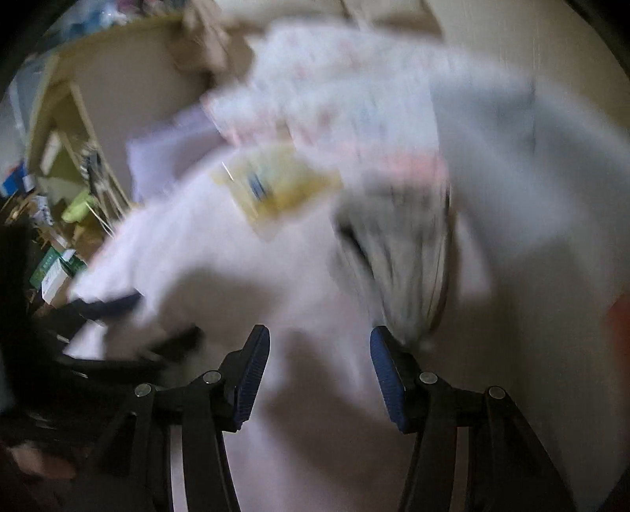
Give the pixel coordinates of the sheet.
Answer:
[236, 252]

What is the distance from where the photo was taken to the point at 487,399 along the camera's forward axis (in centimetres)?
5.7

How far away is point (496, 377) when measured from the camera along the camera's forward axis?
0.293ft

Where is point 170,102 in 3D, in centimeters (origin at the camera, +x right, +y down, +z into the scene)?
(-35.3, -39.7, 40.0)

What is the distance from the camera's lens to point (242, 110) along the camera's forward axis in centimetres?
29.8

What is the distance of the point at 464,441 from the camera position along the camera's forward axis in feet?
0.243

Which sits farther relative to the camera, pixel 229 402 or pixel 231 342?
pixel 231 342

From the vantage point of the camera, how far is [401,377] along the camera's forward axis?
0.075m

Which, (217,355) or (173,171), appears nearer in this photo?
(217,355)

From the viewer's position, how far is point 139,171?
0.280 m

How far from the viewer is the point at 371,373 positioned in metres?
0.110

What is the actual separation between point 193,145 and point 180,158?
0.108 feet

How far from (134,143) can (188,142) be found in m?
0.094

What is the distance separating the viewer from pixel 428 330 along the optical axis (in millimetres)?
113

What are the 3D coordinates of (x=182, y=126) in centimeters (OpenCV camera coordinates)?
(-22.5, -23.7, 30.8)

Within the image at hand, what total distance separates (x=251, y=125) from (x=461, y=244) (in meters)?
0.323

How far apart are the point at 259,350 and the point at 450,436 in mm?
76

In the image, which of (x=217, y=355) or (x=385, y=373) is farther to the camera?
(x=217, y=355)
